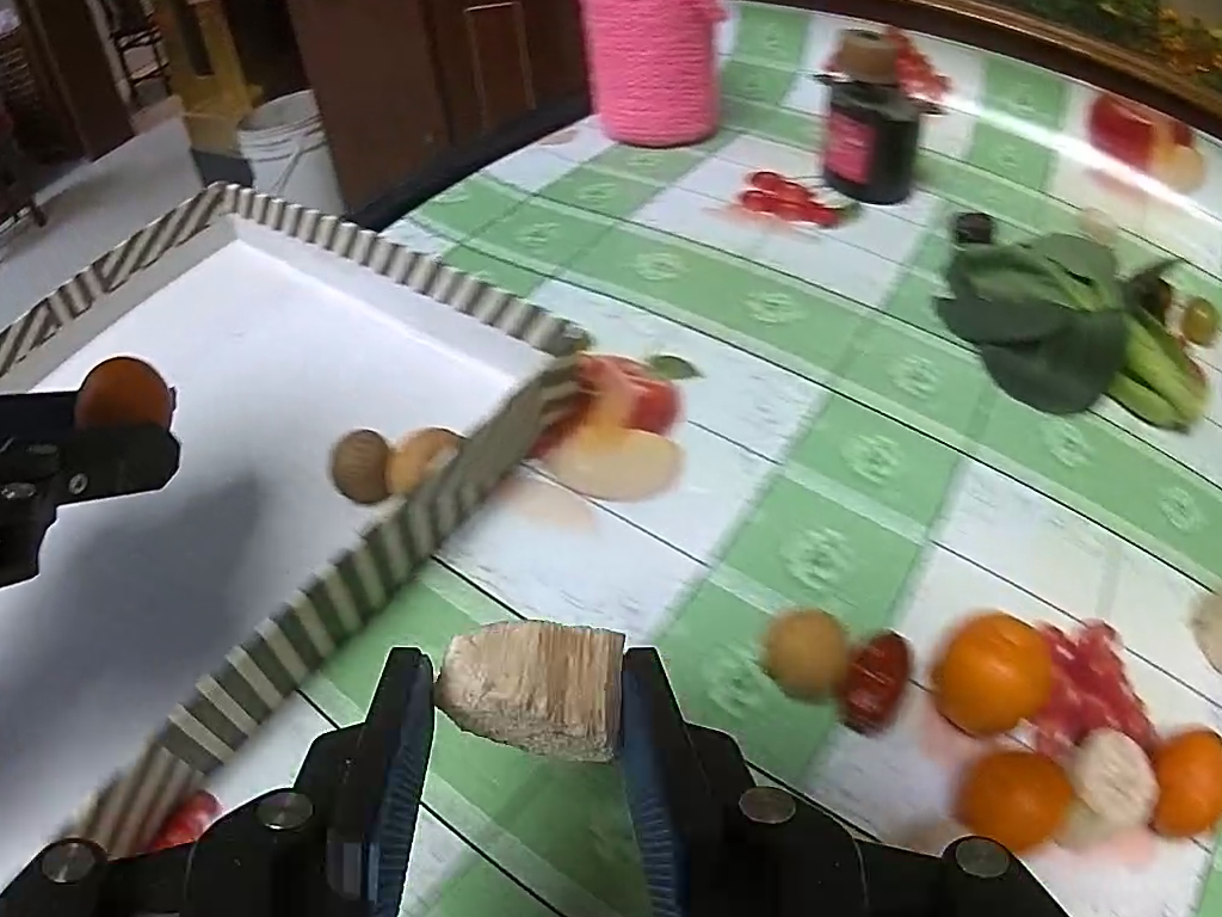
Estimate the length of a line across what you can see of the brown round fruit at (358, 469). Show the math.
Physical size ≈ 2.4 cm
Edge pixels: (358, 503), (360, 429)
Size in the image = √((360 − 358)² + (503 − 429)²) = 74 px
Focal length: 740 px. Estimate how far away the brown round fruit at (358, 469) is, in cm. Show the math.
Depth = focal length × physical size ÷ size in the image = 740 × 2.4 ÷ 74 = 24.0 cm
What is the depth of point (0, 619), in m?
0.22
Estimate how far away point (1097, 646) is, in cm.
17.3
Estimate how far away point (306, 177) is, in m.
1.72
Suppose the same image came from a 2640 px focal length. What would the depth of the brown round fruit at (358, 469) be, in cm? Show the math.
Depth = focal length × physical size ÷ size in the image = 2640 × 2.4 ÷ 74 = 85.6 cm
